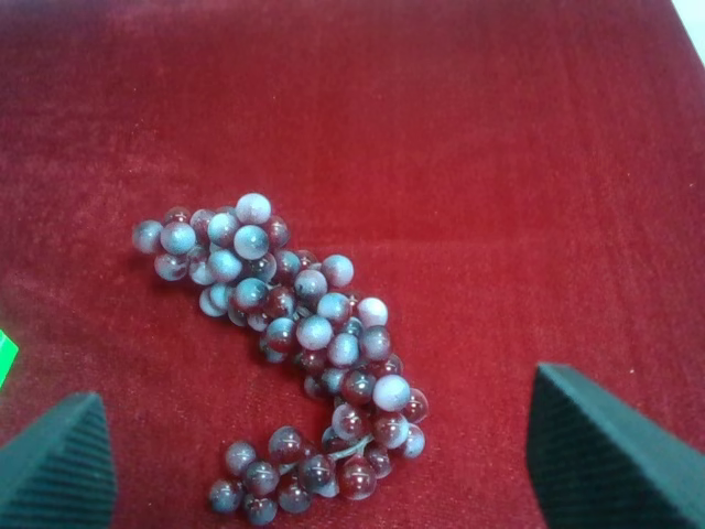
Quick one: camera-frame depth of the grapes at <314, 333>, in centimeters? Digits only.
34.1

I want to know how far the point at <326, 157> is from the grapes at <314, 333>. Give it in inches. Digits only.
7.1

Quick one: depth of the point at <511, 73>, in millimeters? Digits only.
523

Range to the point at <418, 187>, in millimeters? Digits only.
463

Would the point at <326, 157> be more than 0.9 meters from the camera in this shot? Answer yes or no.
No.

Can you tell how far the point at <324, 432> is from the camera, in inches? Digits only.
14.1

